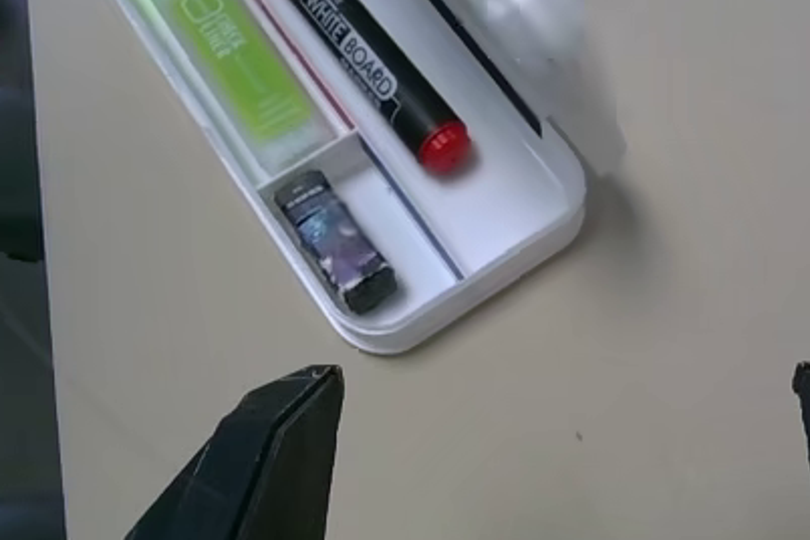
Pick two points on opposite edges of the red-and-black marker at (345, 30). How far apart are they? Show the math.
Actual size ~ 1.6 cm
Endpoints: (329, 44), (368, 12)
Size in the image = sqrt((368 - 329)**2 + (44 - 12)**2) = 50 px
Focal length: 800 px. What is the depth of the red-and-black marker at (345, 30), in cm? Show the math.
Depth = focal length * actual size / size in the image = 800 * 1.6 / 50 = 25.6 cm
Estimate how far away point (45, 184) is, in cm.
25.5
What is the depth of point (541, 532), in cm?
21.9
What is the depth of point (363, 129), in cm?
25.4
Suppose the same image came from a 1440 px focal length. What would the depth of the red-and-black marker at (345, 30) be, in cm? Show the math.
Depth = focal length * actual size / size in the image = 1440 * 1.6 / 50 = 46.1 cm
